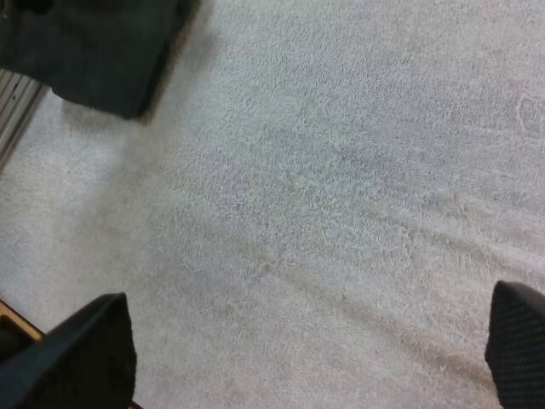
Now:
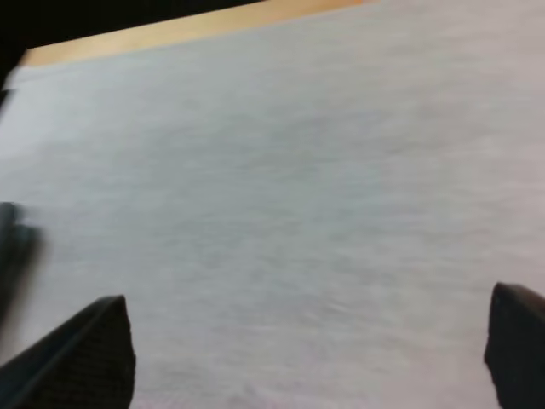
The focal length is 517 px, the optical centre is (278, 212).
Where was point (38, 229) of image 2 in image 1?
out of view
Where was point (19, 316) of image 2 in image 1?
[176, 78]
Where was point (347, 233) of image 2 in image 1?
out of view
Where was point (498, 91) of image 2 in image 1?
out of view
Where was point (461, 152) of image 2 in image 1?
out of view
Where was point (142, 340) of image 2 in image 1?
[314, 121]
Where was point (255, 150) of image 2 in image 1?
out of view
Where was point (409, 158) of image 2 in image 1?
out of view
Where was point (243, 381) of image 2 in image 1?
[434, 180]
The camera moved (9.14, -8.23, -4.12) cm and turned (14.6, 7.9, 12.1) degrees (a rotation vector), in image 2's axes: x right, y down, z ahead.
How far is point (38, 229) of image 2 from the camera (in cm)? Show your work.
Same point in image 1: out of view, so can't triangulate
Depth ≈ 62.0 cm
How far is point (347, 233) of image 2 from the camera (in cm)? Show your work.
Same point in image 1: out of view, so can't triangulate
Depth ≈ 45.4 cm
